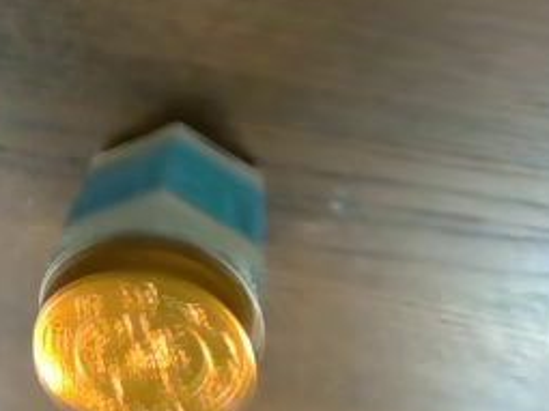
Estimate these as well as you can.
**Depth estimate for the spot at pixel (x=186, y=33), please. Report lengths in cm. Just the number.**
14

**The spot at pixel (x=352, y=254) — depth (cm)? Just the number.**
17

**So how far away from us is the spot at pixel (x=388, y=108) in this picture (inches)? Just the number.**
6

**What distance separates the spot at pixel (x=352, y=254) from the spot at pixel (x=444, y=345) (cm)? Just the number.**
4

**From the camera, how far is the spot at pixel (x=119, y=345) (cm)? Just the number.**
11

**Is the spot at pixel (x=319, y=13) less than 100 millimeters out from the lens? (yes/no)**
no

